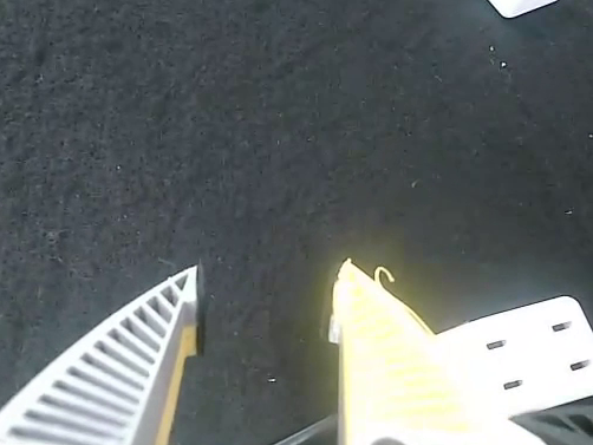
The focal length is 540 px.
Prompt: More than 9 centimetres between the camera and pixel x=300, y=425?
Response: Yes.

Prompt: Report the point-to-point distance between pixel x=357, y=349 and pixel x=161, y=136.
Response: ~14.6 centimetres.

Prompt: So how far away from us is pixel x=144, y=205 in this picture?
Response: ~19.8 centimetres.

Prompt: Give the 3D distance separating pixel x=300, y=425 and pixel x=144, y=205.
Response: ~9.4 centimetres.

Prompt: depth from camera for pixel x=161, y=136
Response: ~20.9 centimetres.

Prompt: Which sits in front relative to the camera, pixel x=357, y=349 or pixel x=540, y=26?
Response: Pixel x=357, y=349.

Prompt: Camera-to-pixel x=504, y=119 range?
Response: ~21.9 centimetres.

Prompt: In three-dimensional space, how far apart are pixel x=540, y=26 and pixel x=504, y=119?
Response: ~5.2 centimetres.

